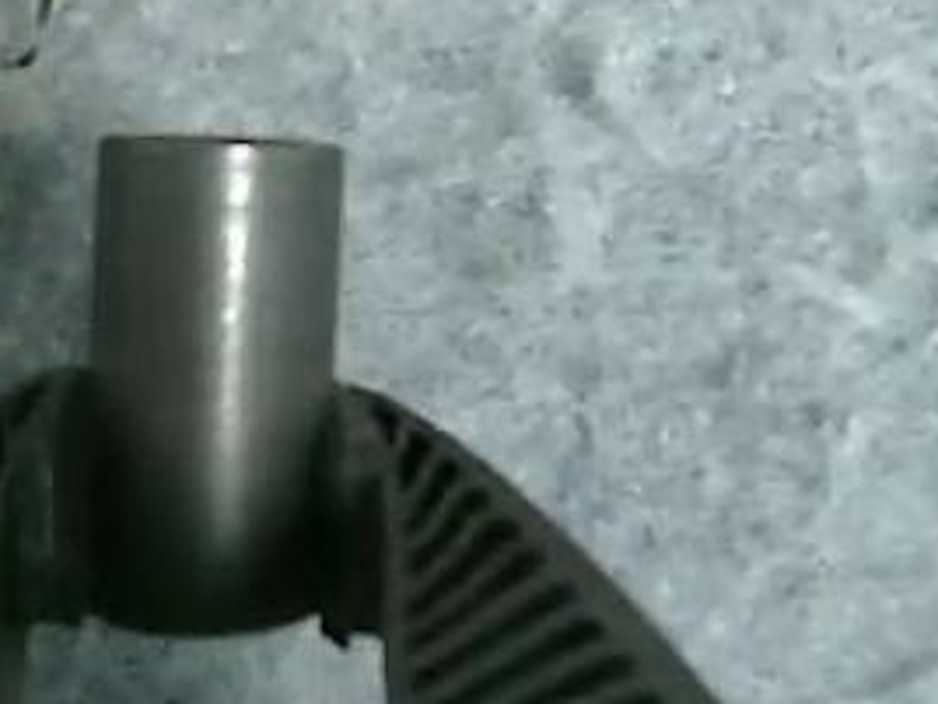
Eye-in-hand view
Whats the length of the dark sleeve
3.4 centimeters
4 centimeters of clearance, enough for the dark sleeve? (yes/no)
yes
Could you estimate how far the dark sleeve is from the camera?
10.6 centimeters
